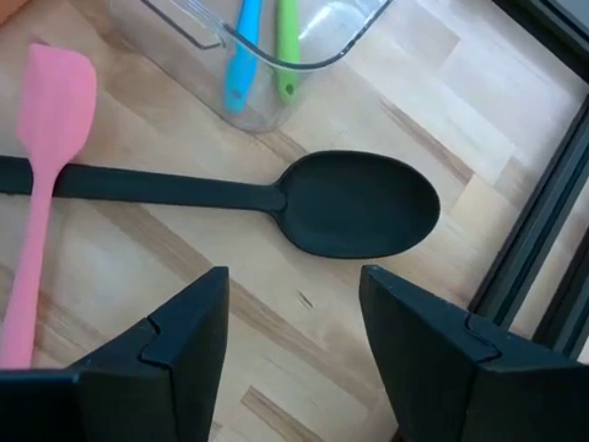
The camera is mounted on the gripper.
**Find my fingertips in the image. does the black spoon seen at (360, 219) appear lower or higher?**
In the image, the black spoon seen at (360, 219) appears higher than the fingertips.

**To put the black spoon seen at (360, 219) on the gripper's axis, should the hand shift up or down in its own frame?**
Shift down.

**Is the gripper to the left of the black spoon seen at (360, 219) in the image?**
yes

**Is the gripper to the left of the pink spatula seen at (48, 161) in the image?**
no

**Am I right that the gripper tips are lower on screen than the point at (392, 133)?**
Yes.

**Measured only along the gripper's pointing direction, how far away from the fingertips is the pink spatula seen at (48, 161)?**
119 millimeters from the fingertips.

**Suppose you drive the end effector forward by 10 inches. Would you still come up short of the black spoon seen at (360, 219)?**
no

